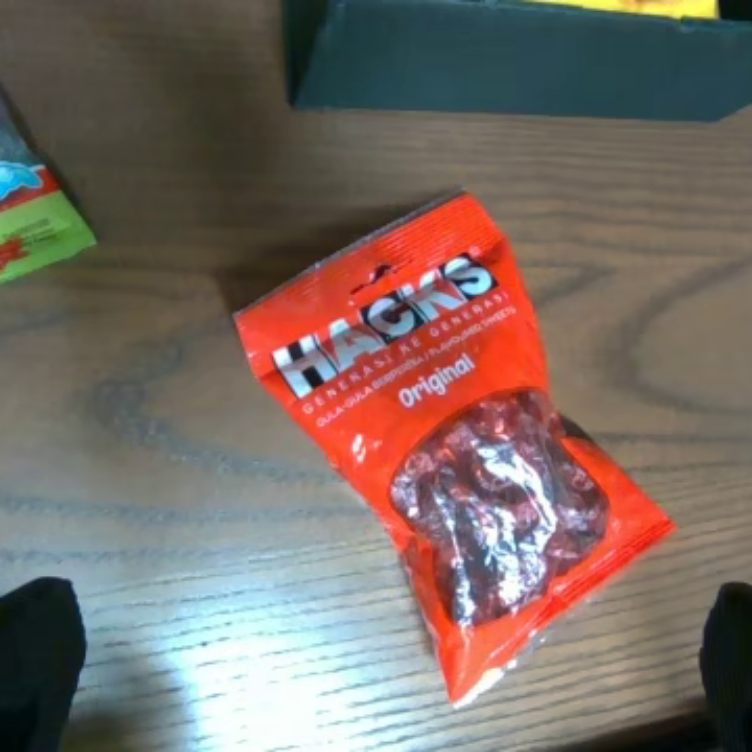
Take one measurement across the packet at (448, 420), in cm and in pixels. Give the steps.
True span ~ 15.8 cm
Edge pixels: (346, 249), (563, 611)
Apparent span = sqrt((563 - 346)**2 + (611 - 249)**2) = 422 px
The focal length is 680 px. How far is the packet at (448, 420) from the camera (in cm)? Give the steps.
Distance from the camera = focal length * true span / apparent span = 680 * 15.8 / 422 = 25.5 cm
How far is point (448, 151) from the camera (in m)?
0.28
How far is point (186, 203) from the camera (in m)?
0.25
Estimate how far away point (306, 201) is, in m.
0.26
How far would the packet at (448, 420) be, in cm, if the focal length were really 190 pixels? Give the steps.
Distance from the camera = focal length * true span / apparent span = 190 * 15.8 / 422 = 7.1 cm
